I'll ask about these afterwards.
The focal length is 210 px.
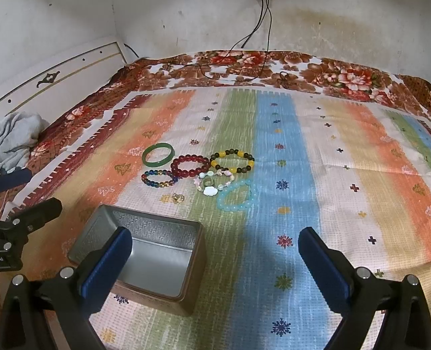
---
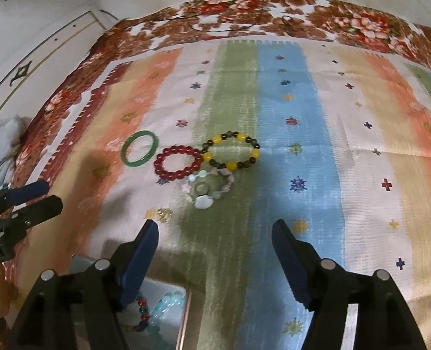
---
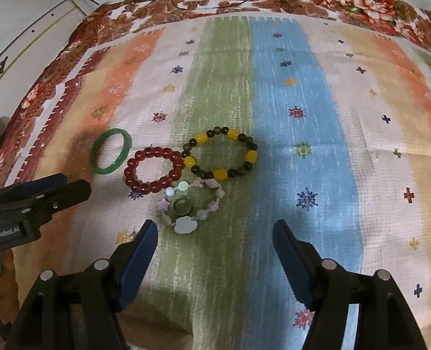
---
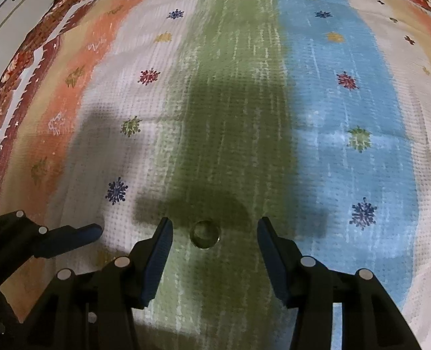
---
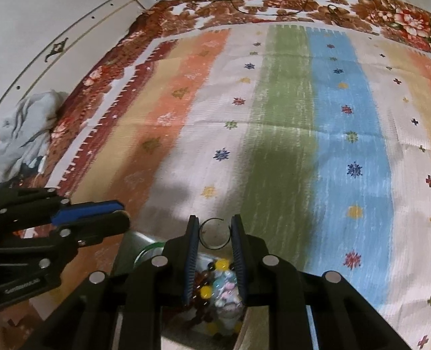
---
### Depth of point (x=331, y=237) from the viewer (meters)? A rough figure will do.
0.20

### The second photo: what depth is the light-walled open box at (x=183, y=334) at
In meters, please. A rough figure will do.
0.13

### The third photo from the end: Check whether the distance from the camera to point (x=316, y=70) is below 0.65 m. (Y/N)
Y

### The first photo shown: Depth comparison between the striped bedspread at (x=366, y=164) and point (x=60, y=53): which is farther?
point (x=60, y=53)

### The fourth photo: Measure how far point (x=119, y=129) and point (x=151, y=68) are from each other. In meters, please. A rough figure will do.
0.07

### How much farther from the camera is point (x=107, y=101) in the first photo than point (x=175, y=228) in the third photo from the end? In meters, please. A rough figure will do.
0.54

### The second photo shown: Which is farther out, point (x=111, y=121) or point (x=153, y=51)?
point (x=153, y=51)

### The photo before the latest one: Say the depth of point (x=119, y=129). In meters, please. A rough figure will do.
0.17

